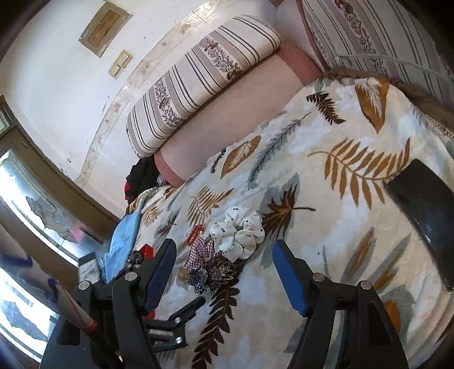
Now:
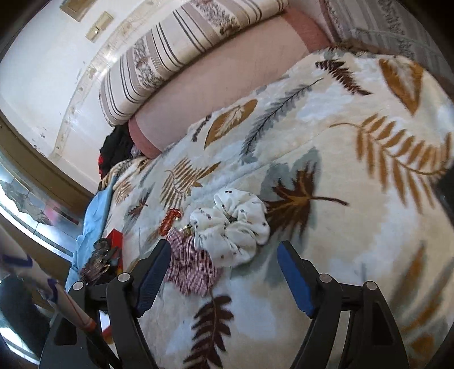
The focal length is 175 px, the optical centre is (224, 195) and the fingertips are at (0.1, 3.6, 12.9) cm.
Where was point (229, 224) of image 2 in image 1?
[237, 232]
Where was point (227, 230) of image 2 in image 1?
[236, 236]
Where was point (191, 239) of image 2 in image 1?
[211, 242]
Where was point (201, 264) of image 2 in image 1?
[218, 259]
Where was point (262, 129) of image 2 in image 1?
[263, 161]
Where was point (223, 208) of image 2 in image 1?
[232, 221]
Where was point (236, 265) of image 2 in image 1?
[242, 258]
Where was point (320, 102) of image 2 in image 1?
[305, 135]
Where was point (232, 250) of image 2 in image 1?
[239, 249]
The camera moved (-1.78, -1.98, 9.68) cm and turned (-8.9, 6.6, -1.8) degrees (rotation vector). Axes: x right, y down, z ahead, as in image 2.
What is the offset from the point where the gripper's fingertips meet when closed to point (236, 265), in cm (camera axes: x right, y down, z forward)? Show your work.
Match in image 1: (242, 258)
Lens distortion: small
Without the rotation = (242, 258) rotated by (8.9, -6.6, 1.8) degrees = (220, 229)
Shift in y = 229 - 265 = -36 px
Pixels from centre = 229 - 195 = 34 px
Depth = (focal length * move down - pixels from centre * move ahead) / shift = (175 * (-1.98) - 34 * 9.68) / (-36) = (-346.5 - 329.12) / (-36) = -675.62 / (-36) = 18.8 cm
Right of the camera ≈ 1.4 cm
Down from the camera ≈ 7.9 cm
From the fingertips = (right, down, depth) - fingertips = (1.4, 7.9, 18.8) - (0.1, 3.6, 12.9) = (1.3, 4.3, 5.9) cm
Between the fingers? no
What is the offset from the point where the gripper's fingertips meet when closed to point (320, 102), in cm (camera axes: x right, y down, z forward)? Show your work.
Match in image 1: (305, 135)
Lens distortion: too large to triangulate
Depth ≈ 22.4 cm
Right of the camera ≈ 15.9 cm
Down from the camera ≈ -15.4 cm
From the fingertips = (right, down, depth) - fingertips = (15.9, -15.4, 22.4) - (0.1, 3.6, 12.9) = (15.8, -19.0, 9.5) cm
Between the fingers? no
